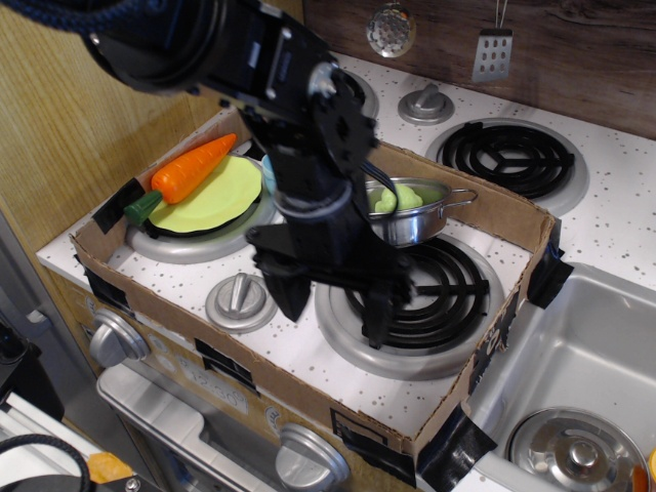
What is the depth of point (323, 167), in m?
0.29
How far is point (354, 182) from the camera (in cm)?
32.9
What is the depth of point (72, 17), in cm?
16.7
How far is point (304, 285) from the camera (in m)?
0.40
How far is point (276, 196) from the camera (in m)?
0.31
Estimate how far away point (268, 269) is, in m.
0.36
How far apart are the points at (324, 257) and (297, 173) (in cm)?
5.8
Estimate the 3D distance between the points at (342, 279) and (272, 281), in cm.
4.4
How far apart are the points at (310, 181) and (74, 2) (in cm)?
14.4
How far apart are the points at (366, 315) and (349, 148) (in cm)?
10.5
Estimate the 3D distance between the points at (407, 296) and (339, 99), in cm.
12.1
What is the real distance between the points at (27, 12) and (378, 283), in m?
0.22
